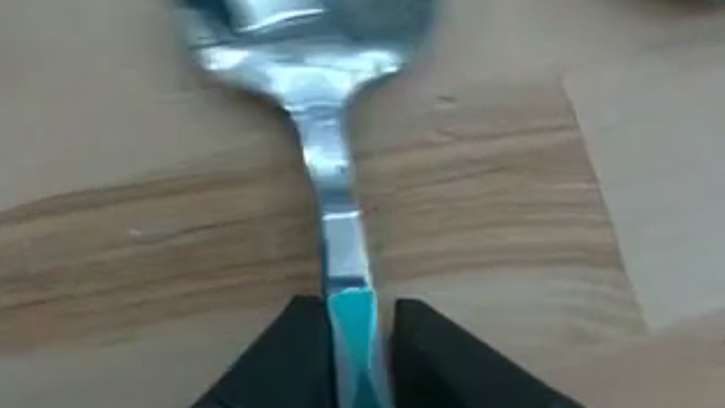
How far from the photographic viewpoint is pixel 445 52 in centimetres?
11.1

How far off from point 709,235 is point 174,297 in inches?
3.16

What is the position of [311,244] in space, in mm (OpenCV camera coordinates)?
(-7, 6, 105)

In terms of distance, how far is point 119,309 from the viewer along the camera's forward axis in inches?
4.05

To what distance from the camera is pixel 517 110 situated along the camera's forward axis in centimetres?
11.3

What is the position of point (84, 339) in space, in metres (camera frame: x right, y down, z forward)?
(-0.039, 0.019, 0.102)

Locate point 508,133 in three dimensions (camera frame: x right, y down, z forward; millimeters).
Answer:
(21, -10, 113)

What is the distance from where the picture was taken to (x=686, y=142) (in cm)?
11.9

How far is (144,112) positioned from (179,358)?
3.5 cm

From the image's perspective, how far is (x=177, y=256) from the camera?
0.104 metres

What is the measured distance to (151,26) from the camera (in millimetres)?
106

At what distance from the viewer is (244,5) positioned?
0.338ft

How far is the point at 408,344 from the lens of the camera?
0.307 ft

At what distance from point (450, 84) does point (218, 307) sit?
0.046 meters

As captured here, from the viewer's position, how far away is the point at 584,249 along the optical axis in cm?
11.5

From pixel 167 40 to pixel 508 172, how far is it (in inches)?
2.09

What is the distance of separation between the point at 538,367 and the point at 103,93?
0.244 feet

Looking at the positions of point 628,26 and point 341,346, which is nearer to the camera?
point 341,346

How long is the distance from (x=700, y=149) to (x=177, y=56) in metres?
0.080
